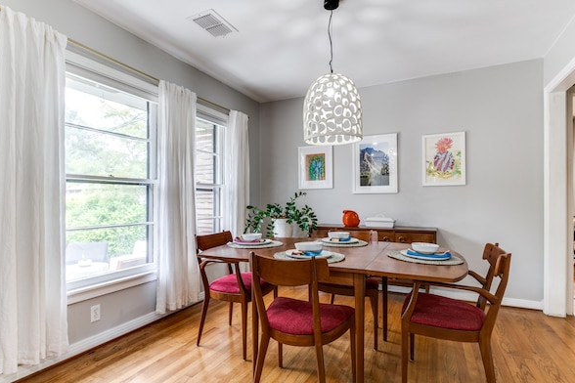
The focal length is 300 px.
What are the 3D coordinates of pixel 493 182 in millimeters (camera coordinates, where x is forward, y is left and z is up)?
(3232, -2191, 98)

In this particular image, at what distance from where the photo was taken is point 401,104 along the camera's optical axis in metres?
3.66

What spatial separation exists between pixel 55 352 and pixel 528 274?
4.12 m

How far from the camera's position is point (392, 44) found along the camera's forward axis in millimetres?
2803

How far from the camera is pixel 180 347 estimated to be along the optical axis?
2.29m

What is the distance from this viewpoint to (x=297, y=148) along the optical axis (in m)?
4.24

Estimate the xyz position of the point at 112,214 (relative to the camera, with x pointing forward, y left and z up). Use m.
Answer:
(2.48, 1.44, -0.19)

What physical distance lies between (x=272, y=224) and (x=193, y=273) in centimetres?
128

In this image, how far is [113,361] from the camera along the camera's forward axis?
6.86 feet

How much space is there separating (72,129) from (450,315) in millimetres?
2788

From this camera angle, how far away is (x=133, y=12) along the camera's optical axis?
7.55 feet

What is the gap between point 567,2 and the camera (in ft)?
7.22

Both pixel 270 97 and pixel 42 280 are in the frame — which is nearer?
pixel 42 280

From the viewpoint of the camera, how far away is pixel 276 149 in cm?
439

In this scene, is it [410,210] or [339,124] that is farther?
[410,210]

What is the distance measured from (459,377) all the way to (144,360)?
6.83 ft

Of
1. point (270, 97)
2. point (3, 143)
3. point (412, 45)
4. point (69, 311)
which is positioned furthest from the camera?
point (270, 97)

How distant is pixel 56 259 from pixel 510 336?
344cm

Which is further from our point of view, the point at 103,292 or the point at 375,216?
the point at 375,216

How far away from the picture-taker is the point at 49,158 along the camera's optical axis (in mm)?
1934

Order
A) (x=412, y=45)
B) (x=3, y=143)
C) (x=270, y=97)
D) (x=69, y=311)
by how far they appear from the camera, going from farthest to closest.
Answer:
(x=270, y=97) → (x=412, y=45) → (x=69, y=311) → (x=3, y=143)

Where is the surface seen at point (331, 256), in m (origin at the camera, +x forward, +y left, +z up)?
(1.81, -0.26, -0.39)

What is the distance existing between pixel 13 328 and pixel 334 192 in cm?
326
